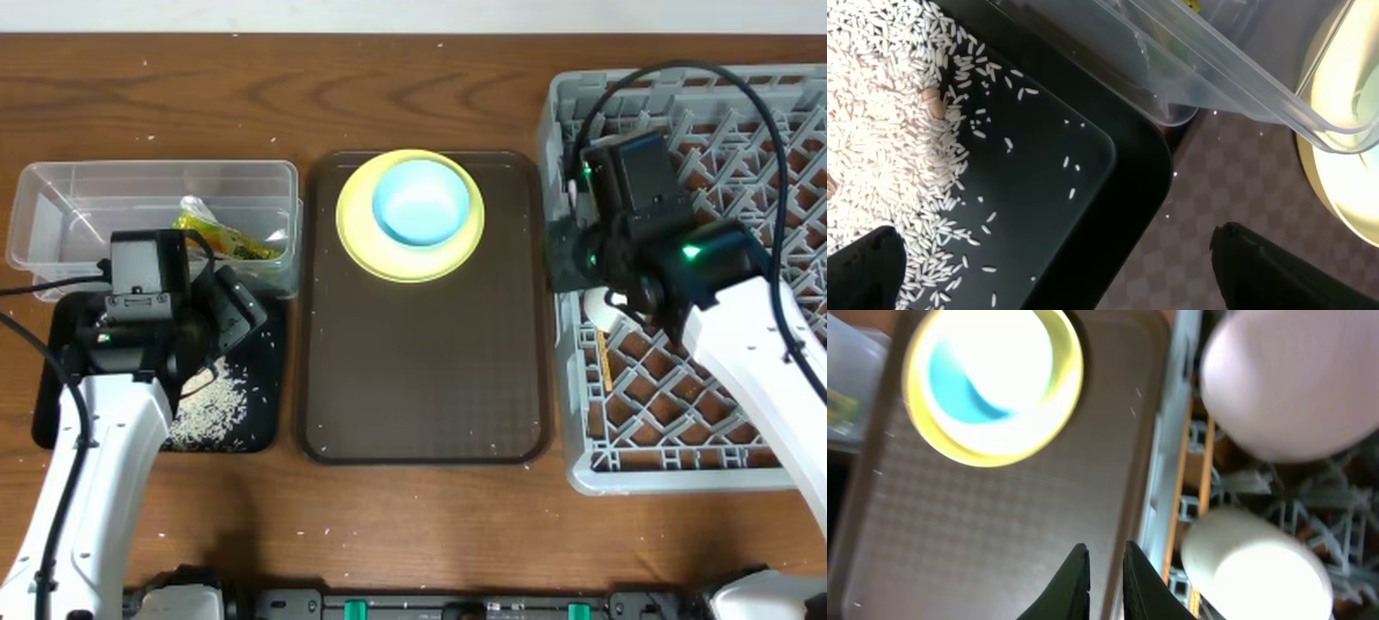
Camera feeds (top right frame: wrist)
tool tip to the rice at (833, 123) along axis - 8 cm
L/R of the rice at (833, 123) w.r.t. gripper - left
